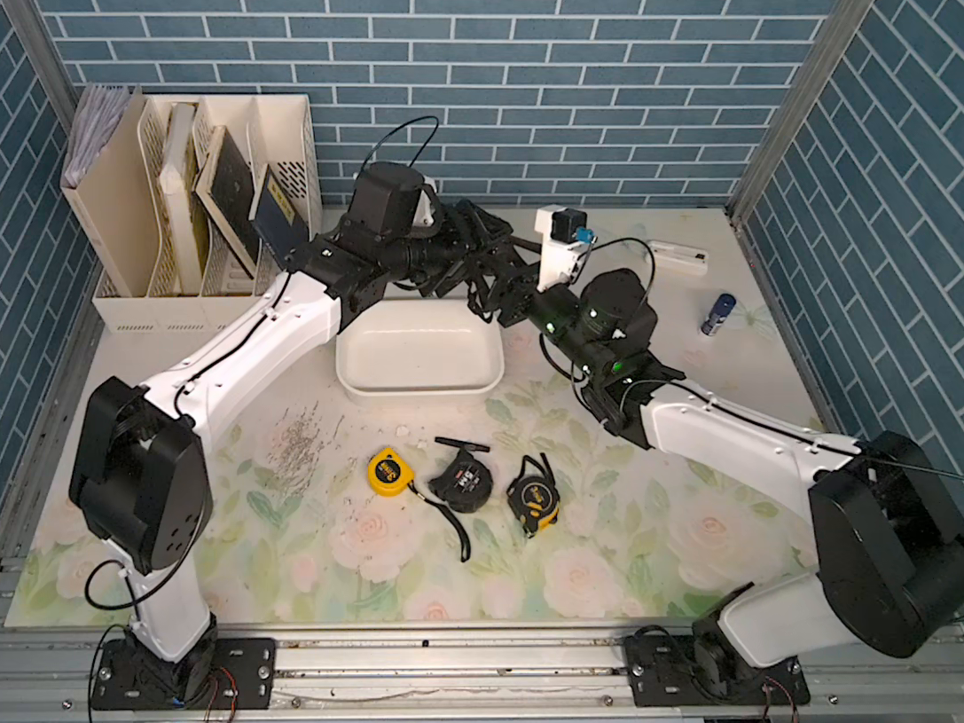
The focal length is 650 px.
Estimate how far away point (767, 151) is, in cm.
114.9
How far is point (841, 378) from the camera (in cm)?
100.6
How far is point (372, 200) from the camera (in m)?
0.621
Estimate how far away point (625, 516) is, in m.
0.876
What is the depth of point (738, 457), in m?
0.541
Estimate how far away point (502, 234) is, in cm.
75.3
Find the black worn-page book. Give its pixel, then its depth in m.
(223, 190), 1.004 m
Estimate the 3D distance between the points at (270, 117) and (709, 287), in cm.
79.4
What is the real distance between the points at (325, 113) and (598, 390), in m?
0.674
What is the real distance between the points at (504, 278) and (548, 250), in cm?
5.7
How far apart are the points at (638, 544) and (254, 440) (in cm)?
54.3
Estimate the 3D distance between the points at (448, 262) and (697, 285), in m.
0.620
